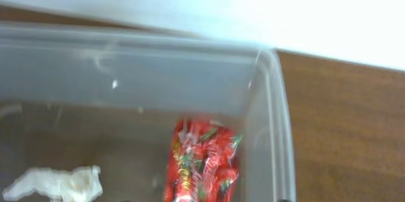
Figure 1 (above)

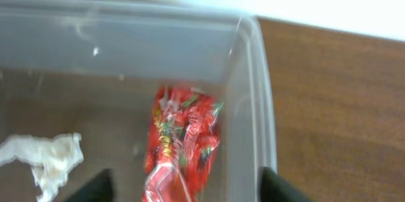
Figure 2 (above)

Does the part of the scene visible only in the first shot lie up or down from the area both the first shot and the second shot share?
up
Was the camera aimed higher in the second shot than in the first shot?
no
